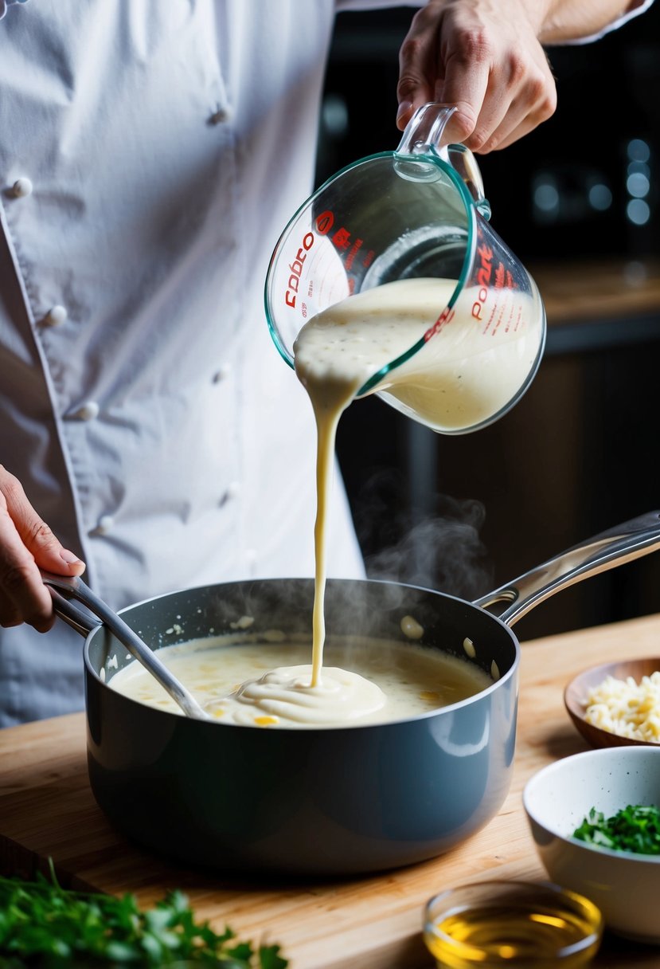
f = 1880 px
I want the one farther from the camera, the pot rim @ (312,731) or the glass measuring cup @ (445,267). Format: JSON
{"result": "glass measuring cup"}
What's the camera depth reading for the metal spoon @ (119,631), in millimetres? Format: JSON
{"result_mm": 857}
the depth at the surface at (240,250), in millimetres? Format: JSON
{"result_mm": 1073}
I'd like to know the distance between the metal spoon @ (119,631) and the pot rim @ (312,731). I need it in millimetres. Format: JSON
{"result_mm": 136}
how far away is the surface at (212,205) from the camera in this shot
I need it in millimetres. Format: JSON
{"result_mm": 1054}
Tell me the distance from the viewpoint to the surface at (93,544). I need it in millimetres. Format: JSON
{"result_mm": 1059}
Length of the straight line joining the surface at (254,276) and the surface at (93,544), in millimetres? Format: JSON
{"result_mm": 181}
